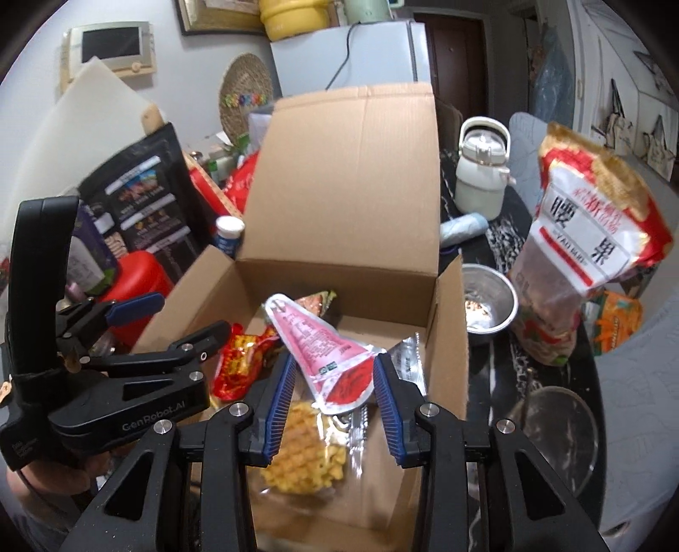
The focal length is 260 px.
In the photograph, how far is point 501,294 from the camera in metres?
0.266

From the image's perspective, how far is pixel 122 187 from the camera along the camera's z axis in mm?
228

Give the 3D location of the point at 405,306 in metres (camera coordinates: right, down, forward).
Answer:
(0.078, 0.019, 0.282)

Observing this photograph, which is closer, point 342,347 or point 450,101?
point 342,347

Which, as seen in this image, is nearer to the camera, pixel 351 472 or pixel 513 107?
pixel 351 472

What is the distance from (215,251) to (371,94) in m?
0.284

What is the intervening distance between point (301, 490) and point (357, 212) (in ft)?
0.879

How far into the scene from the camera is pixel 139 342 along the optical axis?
0.197m

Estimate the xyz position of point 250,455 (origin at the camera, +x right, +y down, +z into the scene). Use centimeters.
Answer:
(-2.5, 4.9, 6.3)

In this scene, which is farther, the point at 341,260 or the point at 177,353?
the point at 341,260

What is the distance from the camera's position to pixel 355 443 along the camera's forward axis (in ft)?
0.581

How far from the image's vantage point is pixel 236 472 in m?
0.051

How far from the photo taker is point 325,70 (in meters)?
0.631

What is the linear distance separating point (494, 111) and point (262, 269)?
12.274 feet

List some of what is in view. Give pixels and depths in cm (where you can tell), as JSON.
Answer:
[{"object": "steel bowl", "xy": [488, 302], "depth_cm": 29.0}, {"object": "orange packet", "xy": [615, 323]}, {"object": "waffle snack", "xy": [306, 454], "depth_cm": 17.9}, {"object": "pink packet", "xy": [323, 348], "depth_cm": 23.4}, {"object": "large red-and-white nut bag", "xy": [594, 238]}, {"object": "white kettle", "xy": [482, 174], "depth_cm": 36.0}]

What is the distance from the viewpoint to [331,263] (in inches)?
10.66

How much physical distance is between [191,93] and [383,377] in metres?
0.747

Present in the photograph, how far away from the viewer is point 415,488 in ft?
0.399
